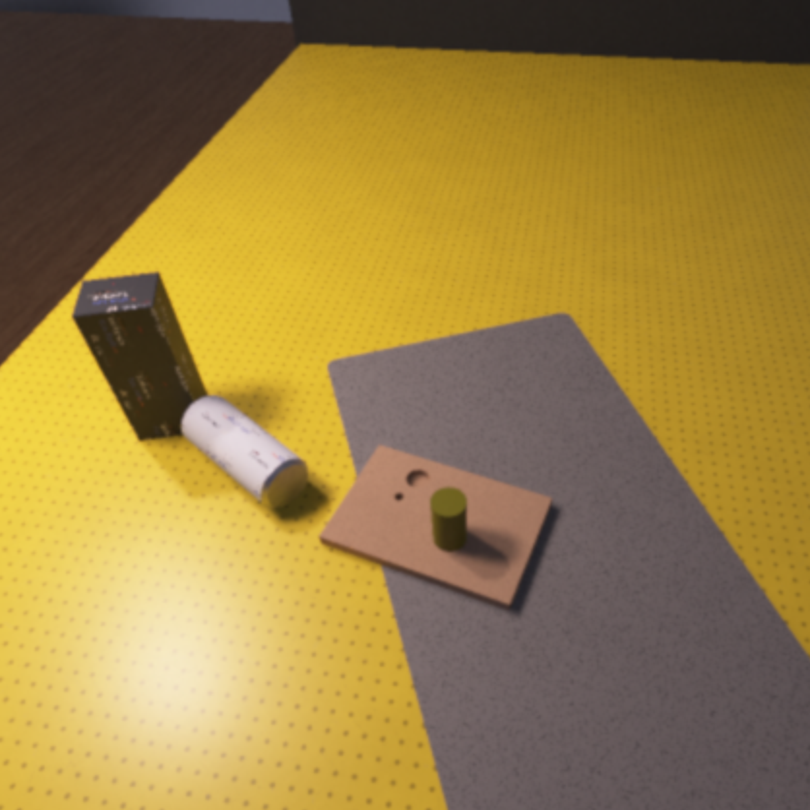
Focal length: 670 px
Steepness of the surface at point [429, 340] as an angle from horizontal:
4°
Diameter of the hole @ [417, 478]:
1 inch
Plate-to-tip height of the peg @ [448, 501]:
2 inches
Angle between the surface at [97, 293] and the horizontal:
0°
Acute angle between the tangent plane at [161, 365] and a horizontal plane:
90°
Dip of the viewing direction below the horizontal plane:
44°
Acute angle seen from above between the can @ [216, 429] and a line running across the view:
45°
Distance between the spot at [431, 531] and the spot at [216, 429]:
9 inches
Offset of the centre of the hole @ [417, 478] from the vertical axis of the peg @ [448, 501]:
3 inches
